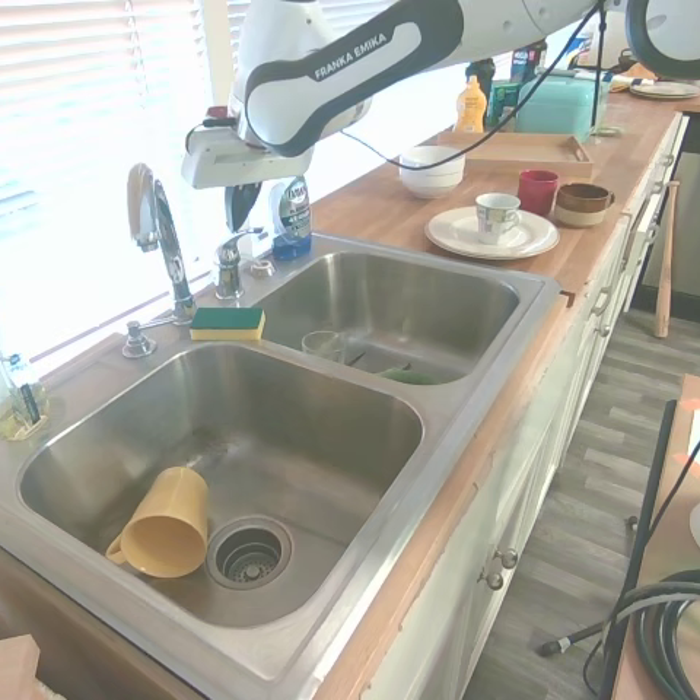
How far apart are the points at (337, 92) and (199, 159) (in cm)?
24.6
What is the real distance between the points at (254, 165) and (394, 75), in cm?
30.9
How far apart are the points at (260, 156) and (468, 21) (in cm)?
36.6
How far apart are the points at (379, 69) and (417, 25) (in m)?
0.051
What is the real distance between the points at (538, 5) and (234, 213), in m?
0.500
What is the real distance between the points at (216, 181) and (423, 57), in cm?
35.7
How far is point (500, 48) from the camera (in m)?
0.558
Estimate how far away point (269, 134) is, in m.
0.632
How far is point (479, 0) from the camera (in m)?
0.519
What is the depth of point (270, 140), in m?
0.637
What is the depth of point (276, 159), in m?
0.831
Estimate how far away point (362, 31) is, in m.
0.550
